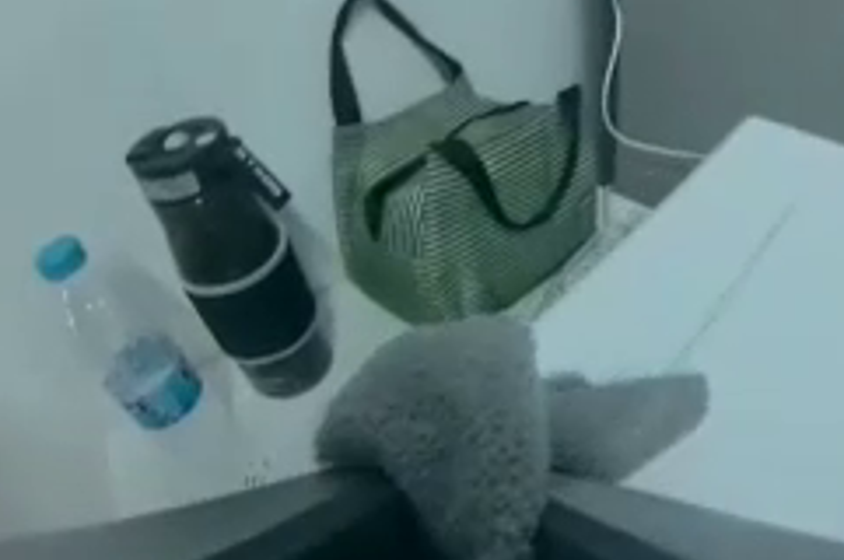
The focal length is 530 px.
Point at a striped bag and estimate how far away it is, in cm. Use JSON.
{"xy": [464, 201], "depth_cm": 40.0}
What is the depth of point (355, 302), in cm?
47.9
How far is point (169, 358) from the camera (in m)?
0.356
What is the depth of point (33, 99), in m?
0.328
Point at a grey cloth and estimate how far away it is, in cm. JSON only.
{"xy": [464, 481], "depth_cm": 8.5}
